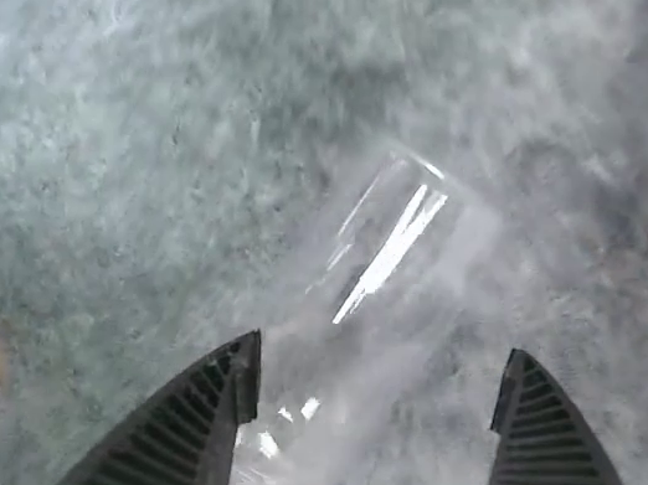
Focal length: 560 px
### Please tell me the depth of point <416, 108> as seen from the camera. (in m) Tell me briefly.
The range from the camera to point <416, 108> is 0.144m.

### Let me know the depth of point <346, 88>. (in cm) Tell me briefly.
From the lens, point <346, 88> is about 14.3cm away.

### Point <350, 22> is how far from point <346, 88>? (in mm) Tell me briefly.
A straight line from point <346, 88> to point <350, 22> would be 15mm long.

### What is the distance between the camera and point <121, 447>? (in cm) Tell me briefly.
Seen from the camera, point <121, 447> lies at a depth of 9.2cm.

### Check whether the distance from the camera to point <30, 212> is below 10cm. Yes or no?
No.

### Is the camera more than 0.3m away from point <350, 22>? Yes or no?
No.

